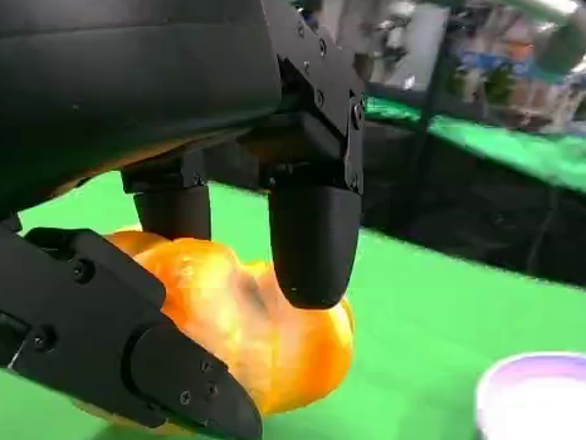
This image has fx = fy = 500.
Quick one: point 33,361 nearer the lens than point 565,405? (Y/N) Y.
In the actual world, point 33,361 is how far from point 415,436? 8.4 inches.
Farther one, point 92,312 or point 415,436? Point 415,436.
